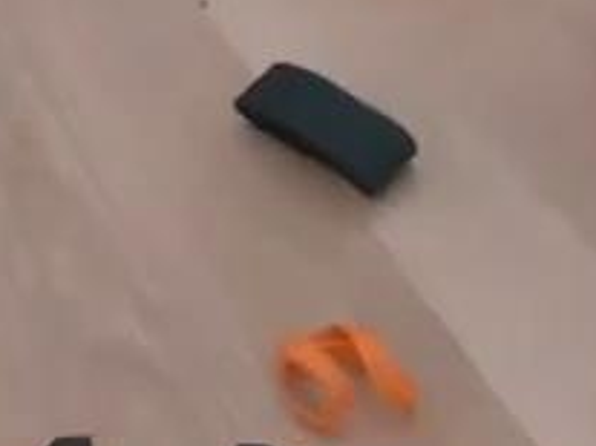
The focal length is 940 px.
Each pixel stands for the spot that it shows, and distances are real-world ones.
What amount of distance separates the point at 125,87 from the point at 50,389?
0.392 ft

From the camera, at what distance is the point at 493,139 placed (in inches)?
12.06

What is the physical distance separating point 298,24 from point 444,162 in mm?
79

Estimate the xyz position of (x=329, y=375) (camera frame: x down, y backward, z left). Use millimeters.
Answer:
(41, -258, -8)

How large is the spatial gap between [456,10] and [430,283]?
0.11 meters

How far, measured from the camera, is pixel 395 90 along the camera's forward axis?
12.68 inches

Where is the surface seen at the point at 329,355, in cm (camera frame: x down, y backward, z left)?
(3.7, -26.4, -0.8)

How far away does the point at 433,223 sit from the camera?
0.29 metres

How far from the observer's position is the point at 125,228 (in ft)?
0.98

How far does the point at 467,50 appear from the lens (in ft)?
1.08

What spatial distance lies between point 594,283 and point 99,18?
199 millimetres

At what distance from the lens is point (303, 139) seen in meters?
0.30

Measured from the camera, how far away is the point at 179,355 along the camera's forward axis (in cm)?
27.1

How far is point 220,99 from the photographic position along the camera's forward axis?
327 mm

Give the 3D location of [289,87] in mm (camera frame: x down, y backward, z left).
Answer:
(-42, -305, 4)

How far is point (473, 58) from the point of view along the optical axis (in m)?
0.33

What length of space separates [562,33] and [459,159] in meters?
0.06
